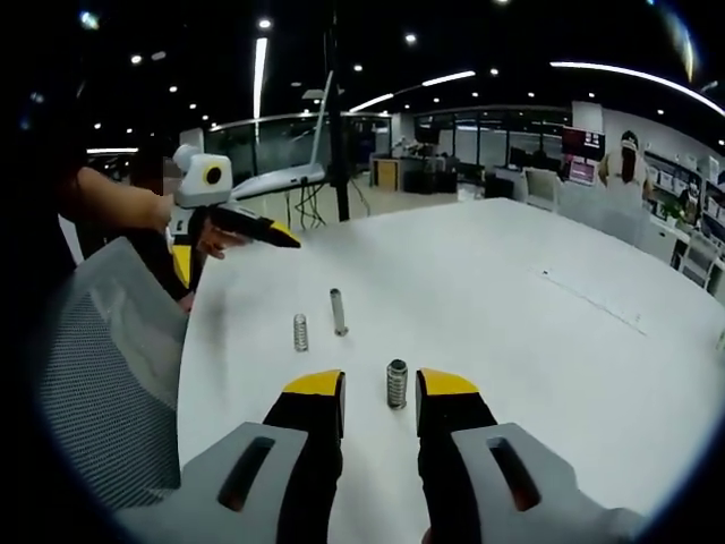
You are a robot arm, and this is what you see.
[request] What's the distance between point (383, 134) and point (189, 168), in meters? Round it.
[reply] approx. 6.10m
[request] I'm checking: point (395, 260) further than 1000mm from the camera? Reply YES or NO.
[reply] NO
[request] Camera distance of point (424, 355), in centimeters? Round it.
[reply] approx. 24cm
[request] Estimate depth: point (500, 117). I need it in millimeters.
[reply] approx. 4041mm
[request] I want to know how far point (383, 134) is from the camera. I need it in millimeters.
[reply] approx. 5351mm
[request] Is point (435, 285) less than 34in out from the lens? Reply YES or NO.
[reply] YES
